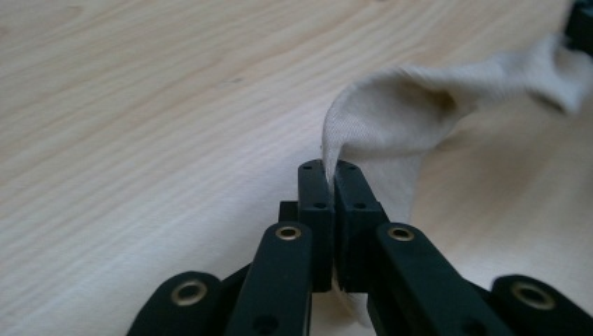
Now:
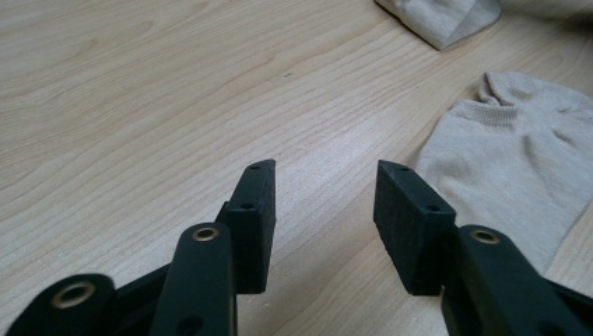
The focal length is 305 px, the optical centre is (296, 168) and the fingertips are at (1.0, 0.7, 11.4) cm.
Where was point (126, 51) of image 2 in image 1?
[43, 44]
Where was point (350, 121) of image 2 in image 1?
[304, 139]
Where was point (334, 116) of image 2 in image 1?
[286, 134]
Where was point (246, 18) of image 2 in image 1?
[195, 7]
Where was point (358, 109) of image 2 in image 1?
[315, 125]
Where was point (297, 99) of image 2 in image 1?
[244, 112]
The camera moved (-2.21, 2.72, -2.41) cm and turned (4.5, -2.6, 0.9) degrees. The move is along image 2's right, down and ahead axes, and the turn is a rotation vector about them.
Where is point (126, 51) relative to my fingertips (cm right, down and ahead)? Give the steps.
In image 1: (43, 44)
Lens distortion: small
Without the rotation = (43, 44) rotated by (-4.5, 2.6, -0.9) degrees = (70, 78)
Parallax in x = 70 - 126 = -56 px
Pixels from centre = 70 - 296 = -226 px
Depth = (focal length * move right - pixels from centre * move ahead) / parallax = (305 * (-2.21) - (-226) * (-2.41)) / (-56) = (-674.05 - 544.66) / (-56) = -1218.71 / (-56) = 21.8 cm
Right of the camera: about -12.3 cm
Down from the camera: about -8.5 cm
From the fingertips = (right, down, depth) - fingertips = (-12.3, -8.5, 21.8) - (1.0, 0.7, 11.4) = (-13.3, -9.2, 10.4) cm
Would the fingertips close on that exact spot? no
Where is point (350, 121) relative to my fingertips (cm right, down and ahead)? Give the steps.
In image 1: (304, 139)
Lens distortion: small
Without the rotation = (304, 139) rotated by (-4.5, 2.6, -0.9) degrees = (318, 163)
Parallax in y = 163 - 121 = 42 px
Pixels from centre = 163 - 168 = -5 px
Depth = (focal length * move down - pixels from centre * move ahead) / parallax = (305 * 2.72 - (-5) * (-2.41)) / 42 = (829.6 - 12.05) / 42 = 817.55 / 42 = 19.5 cm
Right of the camera = (x - centre x) * depth / focal length = (350 - 296) * 19.5 / 305 = 3.5 cm
Down from the camera = (y - centre y) * depth / focal length = (121 - 168) * 19.5 / 305 = -3.0 cm
From the fingertips = (right, down, depth) - fingertips = (3.5, -3.0, 19.5) - (1.0, 0.7, 11.4) = (2.5, -3.7, 8.1) cm
Would the fingertips close on that exact spot? no
